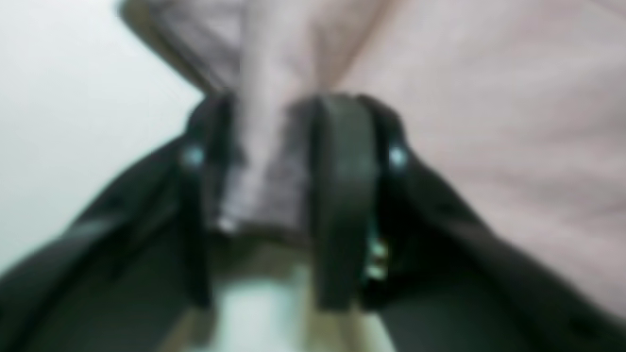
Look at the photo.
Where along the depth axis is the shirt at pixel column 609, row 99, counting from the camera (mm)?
Maybe 144 mm.
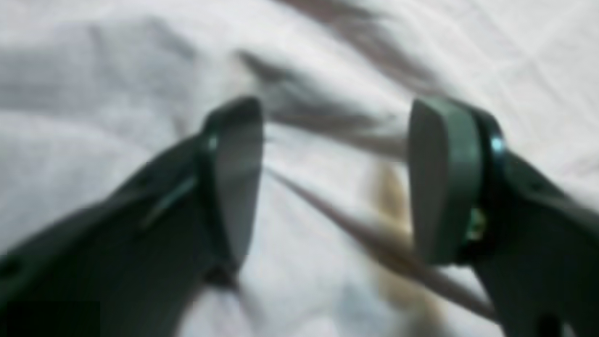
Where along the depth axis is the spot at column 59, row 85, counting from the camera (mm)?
Maybe 105 mm.
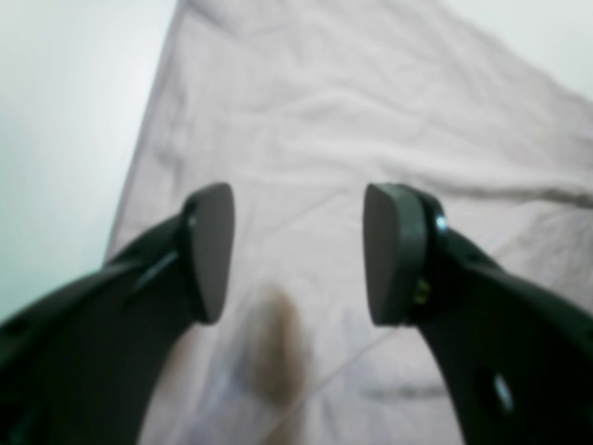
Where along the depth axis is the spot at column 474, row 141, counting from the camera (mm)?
Maybe 259 mm.
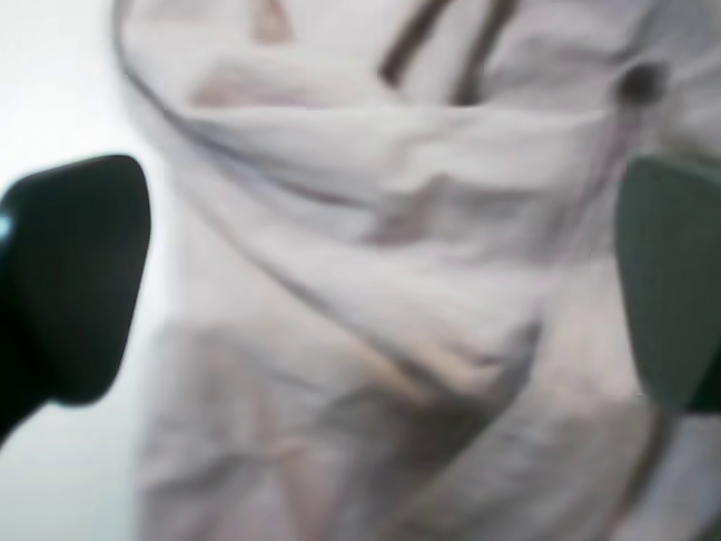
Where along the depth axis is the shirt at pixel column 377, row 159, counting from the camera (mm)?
Maybe 201 mm.
